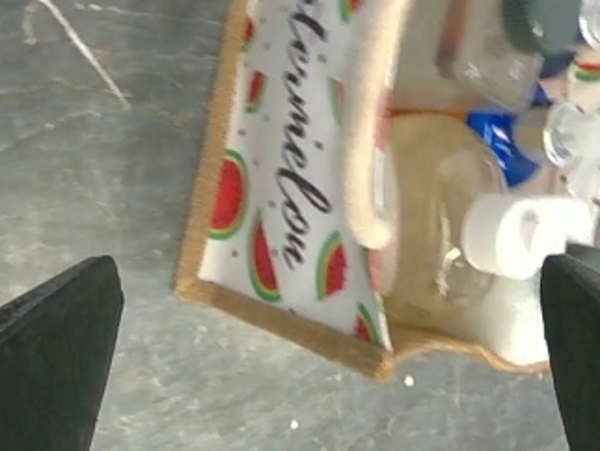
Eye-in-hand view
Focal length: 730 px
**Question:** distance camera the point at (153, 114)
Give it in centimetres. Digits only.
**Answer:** 37.0

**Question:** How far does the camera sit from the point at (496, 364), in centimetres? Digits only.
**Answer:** 31.5

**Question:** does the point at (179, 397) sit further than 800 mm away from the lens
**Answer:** No.

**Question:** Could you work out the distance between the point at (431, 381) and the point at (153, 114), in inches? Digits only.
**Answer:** 11.2

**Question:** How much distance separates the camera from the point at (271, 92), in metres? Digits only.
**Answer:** 0.348

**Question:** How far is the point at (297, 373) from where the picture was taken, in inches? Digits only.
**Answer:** 17.7

